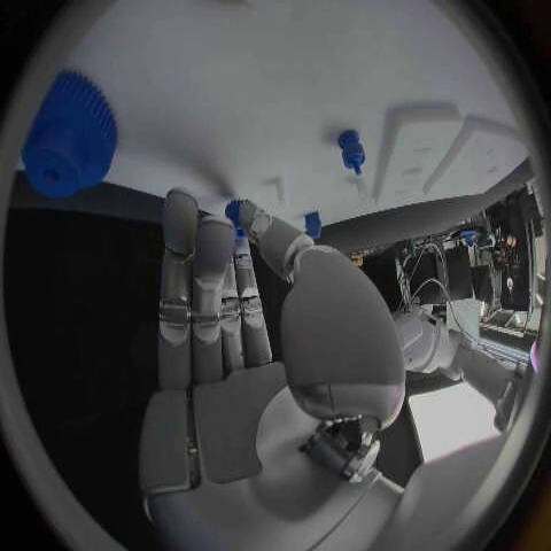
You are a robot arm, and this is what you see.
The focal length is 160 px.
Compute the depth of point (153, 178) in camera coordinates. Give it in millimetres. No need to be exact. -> 82mm
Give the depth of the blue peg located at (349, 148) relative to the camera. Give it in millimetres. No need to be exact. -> 73mm
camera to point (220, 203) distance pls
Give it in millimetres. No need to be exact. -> 137mm
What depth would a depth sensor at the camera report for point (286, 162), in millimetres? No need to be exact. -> 98mm
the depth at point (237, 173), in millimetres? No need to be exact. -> 103mm
